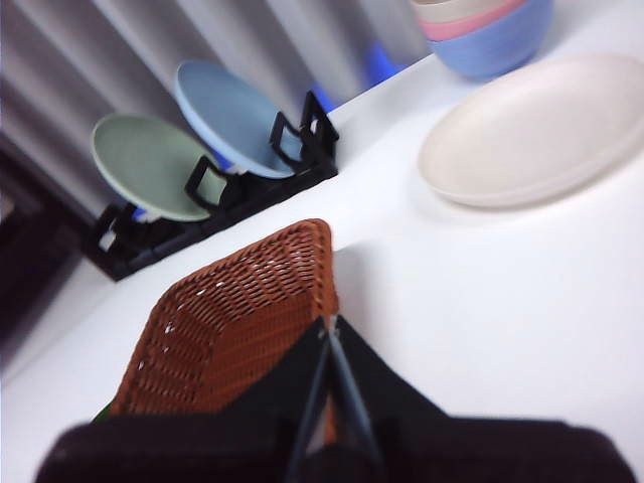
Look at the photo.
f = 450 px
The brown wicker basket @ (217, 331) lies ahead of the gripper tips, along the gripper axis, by 27.5 cm.
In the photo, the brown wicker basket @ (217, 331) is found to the left of the gripper.
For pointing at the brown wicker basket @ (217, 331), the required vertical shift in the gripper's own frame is down.
